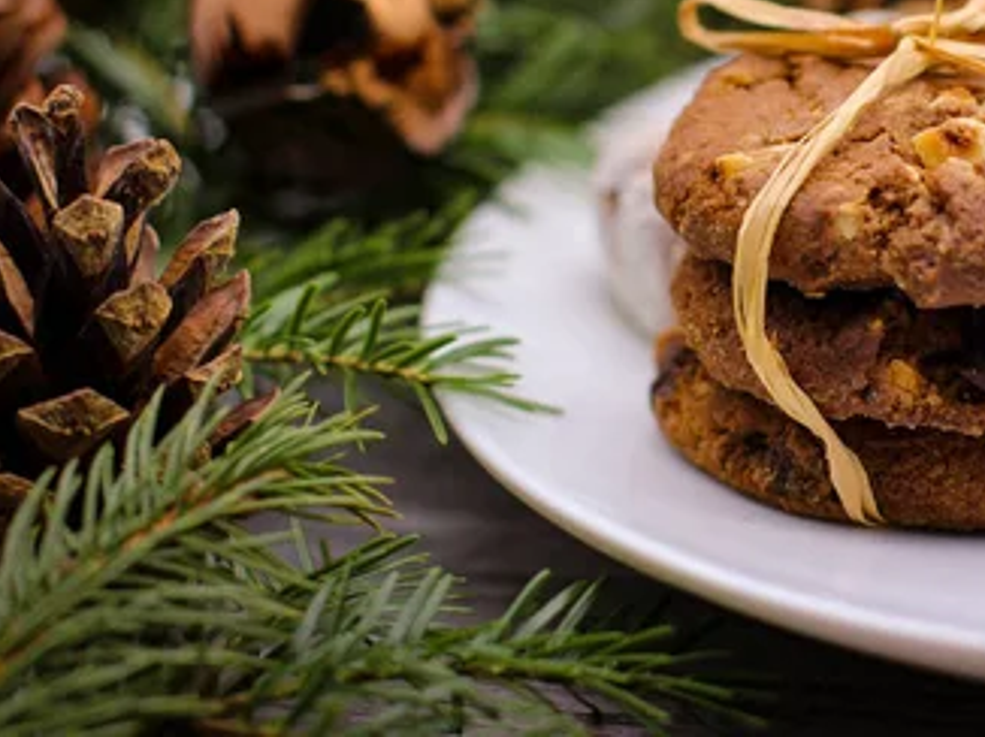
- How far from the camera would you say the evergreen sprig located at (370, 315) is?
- 12.5 in
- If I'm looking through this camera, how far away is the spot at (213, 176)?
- 15.3 in
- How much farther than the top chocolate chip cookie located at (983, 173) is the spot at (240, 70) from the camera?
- 2.7 in
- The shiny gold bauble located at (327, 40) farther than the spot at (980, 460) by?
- 2.6 in
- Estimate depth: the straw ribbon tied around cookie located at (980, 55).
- 12.5 in
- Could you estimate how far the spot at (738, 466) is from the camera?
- 12.2 in
